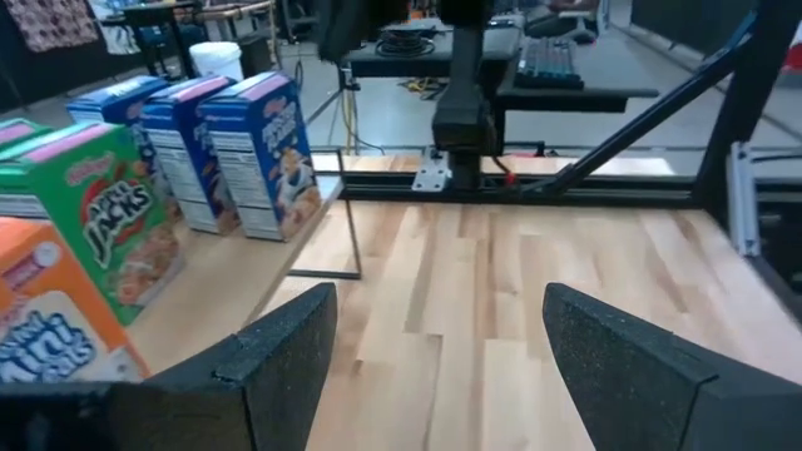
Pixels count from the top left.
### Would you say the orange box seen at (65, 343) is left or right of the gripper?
left

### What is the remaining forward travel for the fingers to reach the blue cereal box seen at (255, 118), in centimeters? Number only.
21

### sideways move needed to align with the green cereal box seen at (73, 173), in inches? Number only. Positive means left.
+8

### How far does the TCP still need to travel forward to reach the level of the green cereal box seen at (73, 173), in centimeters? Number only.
14

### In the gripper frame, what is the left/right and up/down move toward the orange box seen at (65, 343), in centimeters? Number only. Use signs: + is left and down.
+15, +5

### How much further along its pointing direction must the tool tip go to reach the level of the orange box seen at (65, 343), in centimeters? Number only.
4

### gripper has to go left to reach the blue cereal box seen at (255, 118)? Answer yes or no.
Yes

